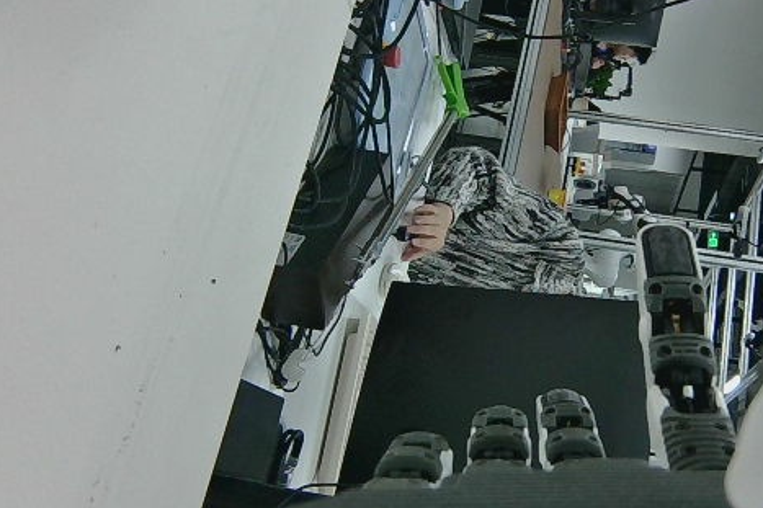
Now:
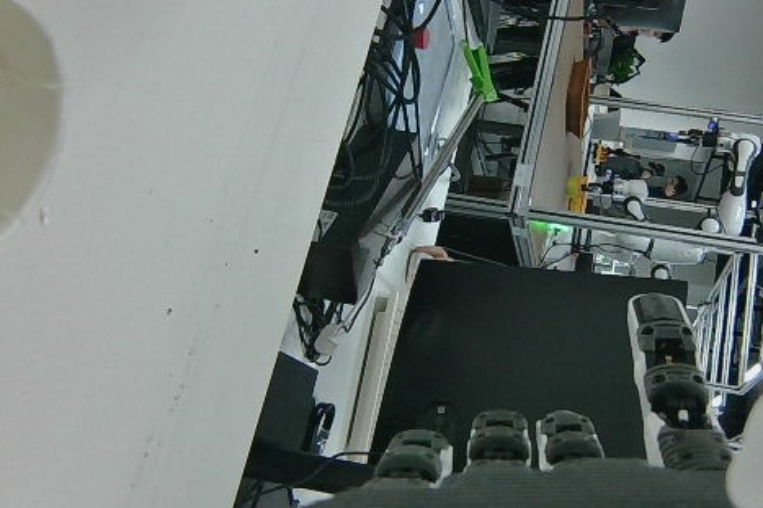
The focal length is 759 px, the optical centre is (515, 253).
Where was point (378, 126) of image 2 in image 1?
[347, 146]
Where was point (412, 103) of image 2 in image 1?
[383, 123]
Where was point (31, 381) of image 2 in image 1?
out of view
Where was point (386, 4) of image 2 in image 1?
[355, 22]
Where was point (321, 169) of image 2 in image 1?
[284, 194]
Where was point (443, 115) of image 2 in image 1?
[417, 131]
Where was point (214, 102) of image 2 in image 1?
[167, 128]
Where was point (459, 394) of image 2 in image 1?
[435, 417]
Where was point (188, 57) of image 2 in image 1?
[137, 83]
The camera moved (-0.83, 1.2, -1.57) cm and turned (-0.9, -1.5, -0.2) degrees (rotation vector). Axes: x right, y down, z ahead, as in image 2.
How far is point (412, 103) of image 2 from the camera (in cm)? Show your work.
Match in image 1: (383, 123)
Lens distortion: small
With the camera's turn undone = (383, 123) rotated by (0.9, 1.5, 0.2) degrees = (404, 111)
Parallax in x = 404 − 412 = -8 px, too small to triangulate
Depth by eye ≈ 89.0 cm
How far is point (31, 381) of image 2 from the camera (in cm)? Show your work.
Match in image 1: out of view, so can't triangulate
Depth by eye ≈ 34.9 cm
